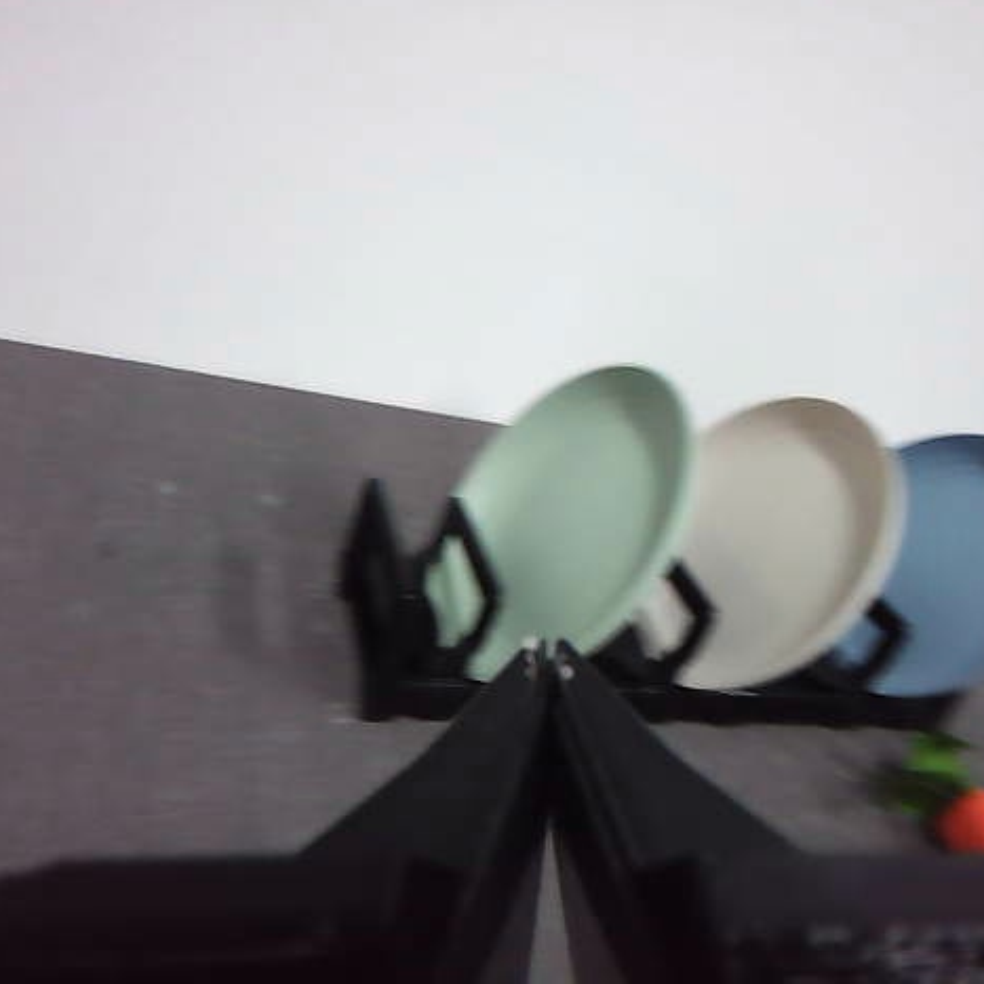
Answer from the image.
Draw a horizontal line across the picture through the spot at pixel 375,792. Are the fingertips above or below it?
above

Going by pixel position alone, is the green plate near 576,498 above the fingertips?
yep

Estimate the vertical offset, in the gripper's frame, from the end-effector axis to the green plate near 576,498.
down 14.0 cm

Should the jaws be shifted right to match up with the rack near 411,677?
nope

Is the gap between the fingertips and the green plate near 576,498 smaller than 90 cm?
yep

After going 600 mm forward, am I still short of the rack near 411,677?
nope

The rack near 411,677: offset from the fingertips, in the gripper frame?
left 7.3 cm / down 21.2 cm / forward 33.6 cm

